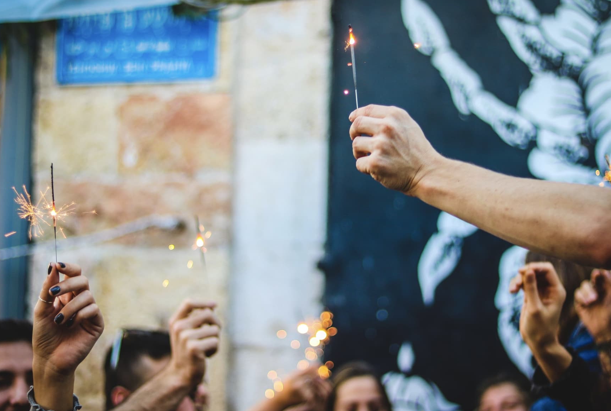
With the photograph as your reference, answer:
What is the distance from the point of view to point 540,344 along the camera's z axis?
1661 millimetres

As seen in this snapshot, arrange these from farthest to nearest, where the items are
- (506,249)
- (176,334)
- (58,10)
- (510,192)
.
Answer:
(506,249) → (58,10) → (176,334) → (510,192)

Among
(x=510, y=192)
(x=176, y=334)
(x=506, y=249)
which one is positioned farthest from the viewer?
(x=506, y=249)

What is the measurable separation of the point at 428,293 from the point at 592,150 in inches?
44.4

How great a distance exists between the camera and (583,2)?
2637 millimetres

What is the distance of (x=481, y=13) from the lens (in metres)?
2.73

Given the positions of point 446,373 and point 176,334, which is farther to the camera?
point 446,373

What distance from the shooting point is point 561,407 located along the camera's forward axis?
1.76m

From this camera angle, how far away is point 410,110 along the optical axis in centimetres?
275

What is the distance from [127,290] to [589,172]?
2602 millimetres

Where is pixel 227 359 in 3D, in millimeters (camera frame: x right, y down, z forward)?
(-438, 867, 2809)

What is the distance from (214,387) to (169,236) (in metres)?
0.89

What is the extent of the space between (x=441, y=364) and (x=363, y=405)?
1.94ft

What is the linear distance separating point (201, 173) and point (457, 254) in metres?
1.50

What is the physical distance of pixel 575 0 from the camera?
8.68 feet

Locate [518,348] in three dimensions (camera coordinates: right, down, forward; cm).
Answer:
(111, 74, 260)

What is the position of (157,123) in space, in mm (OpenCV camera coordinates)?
(-869, -480, 2925)

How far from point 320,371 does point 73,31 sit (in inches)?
97.4

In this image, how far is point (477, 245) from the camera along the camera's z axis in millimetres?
2704

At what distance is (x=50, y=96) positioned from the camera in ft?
10.0

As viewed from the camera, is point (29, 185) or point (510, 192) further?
point (29, 185)

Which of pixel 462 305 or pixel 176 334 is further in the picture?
pixel 462 305

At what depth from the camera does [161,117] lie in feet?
9.58
